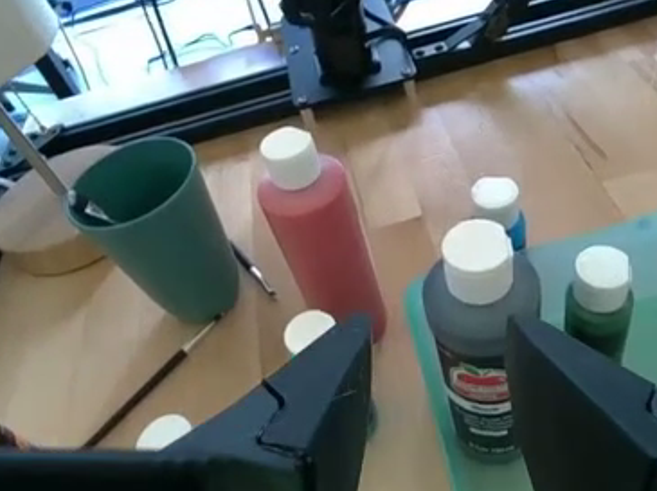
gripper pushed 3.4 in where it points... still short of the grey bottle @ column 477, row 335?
yes
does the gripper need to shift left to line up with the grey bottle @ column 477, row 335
no
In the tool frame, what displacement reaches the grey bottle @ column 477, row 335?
1.1 in to the right, 2.4 in down, 4.3 in forward
